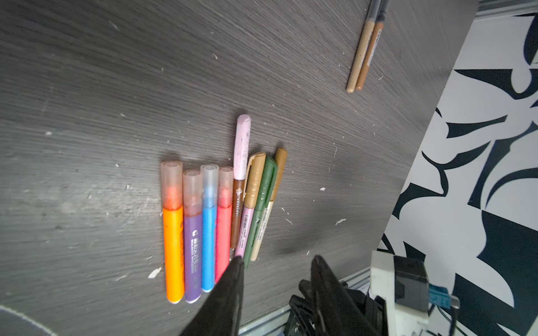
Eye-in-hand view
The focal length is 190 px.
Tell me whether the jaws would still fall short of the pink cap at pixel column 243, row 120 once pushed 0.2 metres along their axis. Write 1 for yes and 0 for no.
0
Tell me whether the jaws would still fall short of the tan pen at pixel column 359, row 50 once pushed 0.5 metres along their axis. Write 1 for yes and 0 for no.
0
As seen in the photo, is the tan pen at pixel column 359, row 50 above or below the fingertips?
above
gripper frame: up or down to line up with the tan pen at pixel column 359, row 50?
up
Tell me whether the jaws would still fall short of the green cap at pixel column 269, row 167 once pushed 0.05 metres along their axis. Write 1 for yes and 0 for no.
1
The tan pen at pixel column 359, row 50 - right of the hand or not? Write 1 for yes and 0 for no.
1
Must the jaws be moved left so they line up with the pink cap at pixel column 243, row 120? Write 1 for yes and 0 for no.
1
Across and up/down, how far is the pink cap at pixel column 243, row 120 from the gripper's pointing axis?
left 0.027 metres and up 0.042 metres
